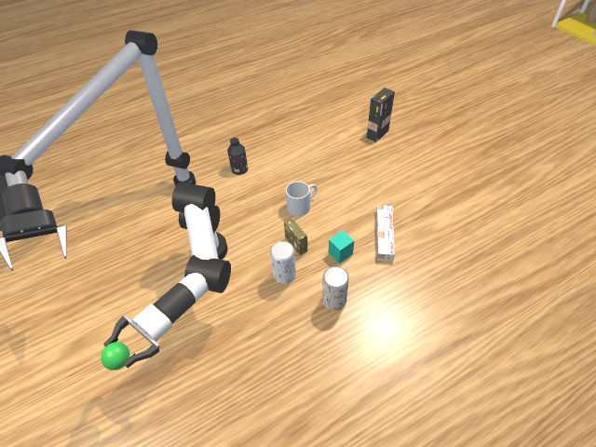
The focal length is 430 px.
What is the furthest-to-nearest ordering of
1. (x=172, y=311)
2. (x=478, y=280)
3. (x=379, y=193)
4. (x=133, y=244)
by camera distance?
(x=379, y=193) → (x=133, y=244) → (x=478, y=280) → (x=172, y=311)

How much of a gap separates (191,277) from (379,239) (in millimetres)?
562

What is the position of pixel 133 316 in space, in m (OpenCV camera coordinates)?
(-0.449, 0.253, 1.188)

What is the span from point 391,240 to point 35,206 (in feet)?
3.03

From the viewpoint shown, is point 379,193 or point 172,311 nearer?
point 172,311

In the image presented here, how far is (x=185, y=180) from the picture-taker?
1467mm

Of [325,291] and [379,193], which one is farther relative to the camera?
[379,193]

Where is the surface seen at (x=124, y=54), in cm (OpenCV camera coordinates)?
(-43.6, -42.4, 109.2)

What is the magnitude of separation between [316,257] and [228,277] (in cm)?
31.0

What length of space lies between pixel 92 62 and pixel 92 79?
1.14 metres

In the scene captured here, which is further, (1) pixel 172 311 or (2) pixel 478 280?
(2) pixel 478 280

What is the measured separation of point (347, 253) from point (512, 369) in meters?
0.51

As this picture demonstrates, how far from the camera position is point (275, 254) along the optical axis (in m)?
1.15

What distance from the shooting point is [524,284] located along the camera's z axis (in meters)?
1.21

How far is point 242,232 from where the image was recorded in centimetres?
136.2

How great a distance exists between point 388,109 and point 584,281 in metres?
0.81

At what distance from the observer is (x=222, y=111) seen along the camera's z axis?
5.804ft

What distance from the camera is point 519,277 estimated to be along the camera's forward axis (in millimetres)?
1224

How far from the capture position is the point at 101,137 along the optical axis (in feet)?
5.54

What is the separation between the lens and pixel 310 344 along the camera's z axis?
1.12 meters

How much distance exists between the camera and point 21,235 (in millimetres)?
973

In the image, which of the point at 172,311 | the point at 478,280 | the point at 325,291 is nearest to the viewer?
the point at 172,311

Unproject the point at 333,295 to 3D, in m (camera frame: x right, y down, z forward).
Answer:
(0.092, 0.185, 1.112)
